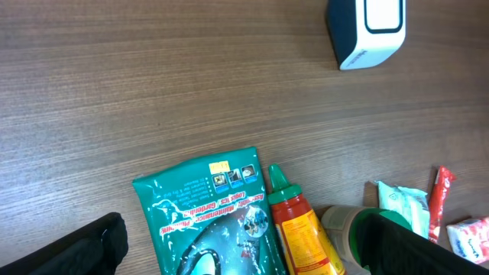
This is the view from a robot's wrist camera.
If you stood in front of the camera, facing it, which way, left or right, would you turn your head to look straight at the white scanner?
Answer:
left
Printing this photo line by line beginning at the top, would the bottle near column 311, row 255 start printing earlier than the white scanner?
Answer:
no
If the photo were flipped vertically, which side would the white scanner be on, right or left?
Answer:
right
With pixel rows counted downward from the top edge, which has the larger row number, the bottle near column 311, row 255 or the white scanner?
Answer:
the bottle
